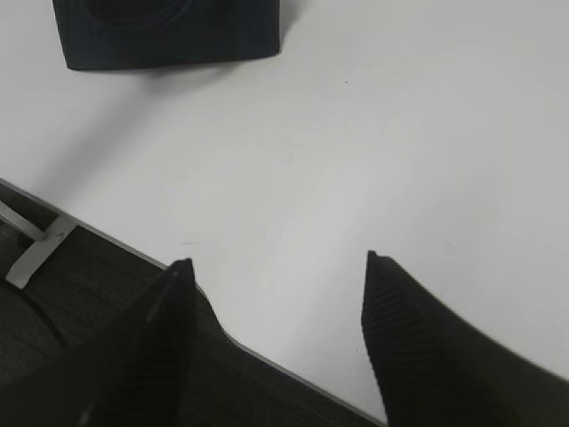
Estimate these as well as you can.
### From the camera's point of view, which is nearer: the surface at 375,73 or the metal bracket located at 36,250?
surface at 375,73

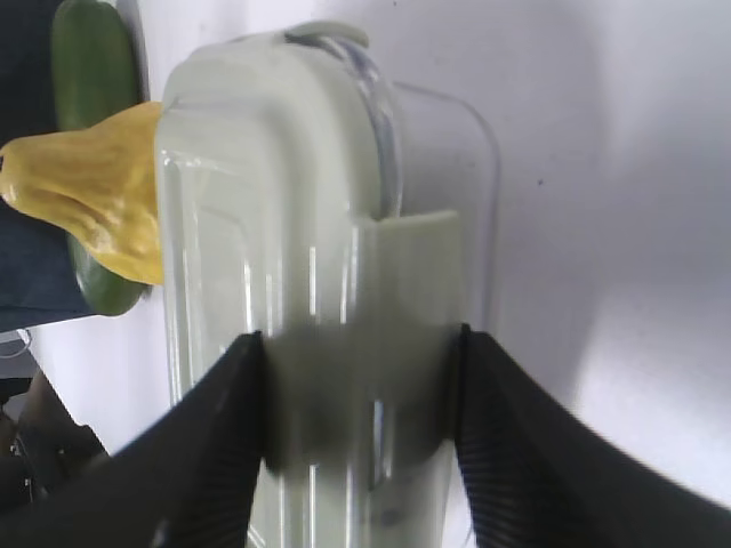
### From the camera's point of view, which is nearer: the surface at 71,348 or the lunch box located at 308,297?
lunch box located at 308,297

